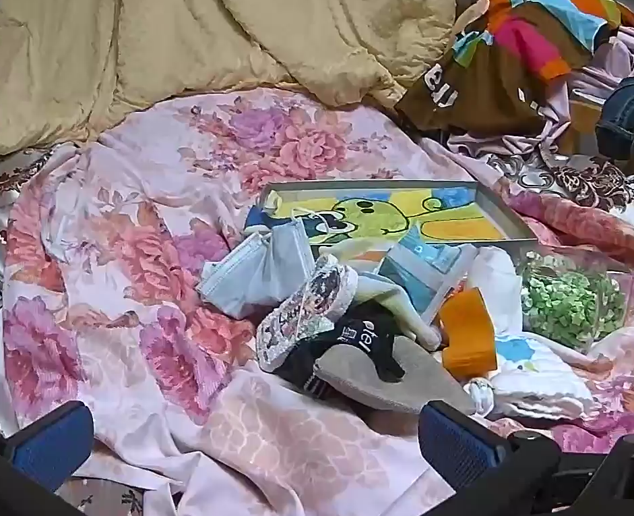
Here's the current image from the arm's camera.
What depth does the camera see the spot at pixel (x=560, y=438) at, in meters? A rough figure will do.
approximately 0.33m
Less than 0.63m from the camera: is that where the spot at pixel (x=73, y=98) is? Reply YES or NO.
NO
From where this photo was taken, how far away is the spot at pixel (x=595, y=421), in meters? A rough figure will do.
approximately 0.36m
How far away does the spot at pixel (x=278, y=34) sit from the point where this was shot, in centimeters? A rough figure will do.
approximately 111cm
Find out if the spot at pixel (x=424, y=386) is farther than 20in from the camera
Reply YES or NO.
NO
